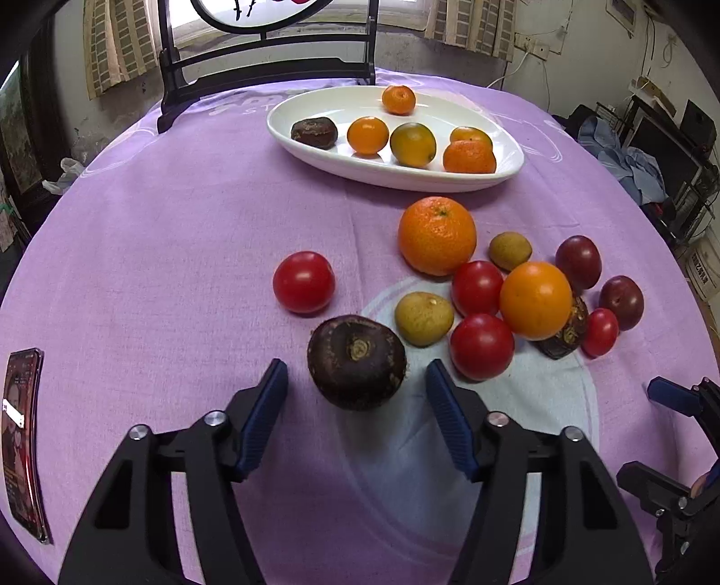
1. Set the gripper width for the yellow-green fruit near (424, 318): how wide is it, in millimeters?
The yellow-green fruit near (424, 318): about 27mm.
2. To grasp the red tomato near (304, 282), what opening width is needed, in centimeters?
Probably around 3.1cm.
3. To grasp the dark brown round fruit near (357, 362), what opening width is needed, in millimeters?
Approximately 42mm.
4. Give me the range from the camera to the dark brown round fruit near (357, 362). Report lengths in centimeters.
About 10.9cm from the camera.
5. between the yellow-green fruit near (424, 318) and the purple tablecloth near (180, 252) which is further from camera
The purple tablecloth is further away.
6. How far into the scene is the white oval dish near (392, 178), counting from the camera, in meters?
0.167m, roughly.
